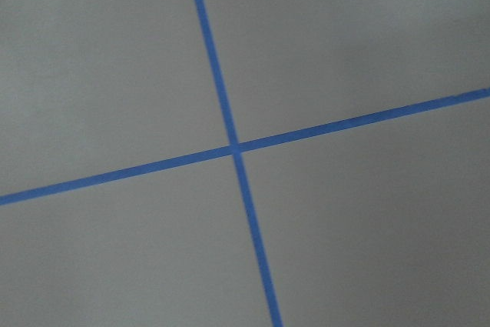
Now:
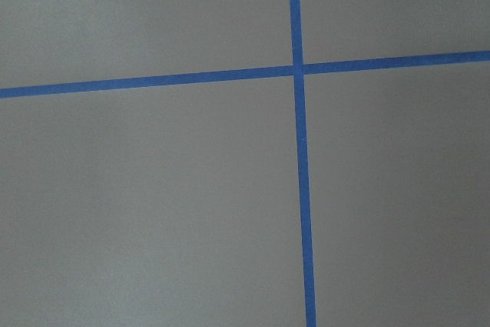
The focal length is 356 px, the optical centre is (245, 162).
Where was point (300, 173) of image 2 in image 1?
[254, 247]
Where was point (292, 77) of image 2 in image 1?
[230, 156]
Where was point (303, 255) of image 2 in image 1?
out of view
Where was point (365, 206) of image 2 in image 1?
[322, 269]
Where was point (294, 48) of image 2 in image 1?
[229, 129]
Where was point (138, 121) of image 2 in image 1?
[88, 220]
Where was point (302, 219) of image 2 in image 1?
[263, 293]
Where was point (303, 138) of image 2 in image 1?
[251, 212]
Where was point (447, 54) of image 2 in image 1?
[368, 115]
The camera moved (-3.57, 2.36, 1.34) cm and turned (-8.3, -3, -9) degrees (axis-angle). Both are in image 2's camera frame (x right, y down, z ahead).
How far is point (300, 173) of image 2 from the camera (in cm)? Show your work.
Match in image 1: (254, 247)
Lens distortion: small
Without the rotation = (254, 247) rotated by (8.3, 3, 9) degrees = (263, 196)
Shift in x = 263 − 300 = -37 px
Pixels from centre = 263 − 245 = 18 px
Depth = (focal length × move right − pixels from centre × move ahead) / shift = (356 × (-3.57) − 18 × 1.34) / (-37) = (-1270.92 − 24.12) / (-37) = -1295.04 / (-37) = 35.0 cm
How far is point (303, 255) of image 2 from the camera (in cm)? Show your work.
Match in image 1: out of view, so can't triangulate
Estimated depth ≈ 35.7 cm
